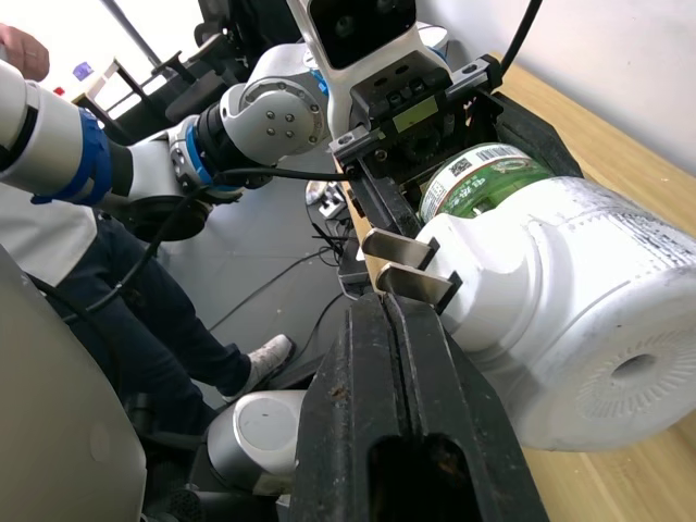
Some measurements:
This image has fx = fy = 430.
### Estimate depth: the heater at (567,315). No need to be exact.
80 millimeters

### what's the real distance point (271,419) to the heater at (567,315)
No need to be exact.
358 millimeters

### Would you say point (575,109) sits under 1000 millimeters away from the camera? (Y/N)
Y

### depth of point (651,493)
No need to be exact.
240 millimeters

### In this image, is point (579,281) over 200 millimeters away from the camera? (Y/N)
N

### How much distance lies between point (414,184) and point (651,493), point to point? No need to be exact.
231 millimeters

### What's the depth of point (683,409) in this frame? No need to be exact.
98 millimeters

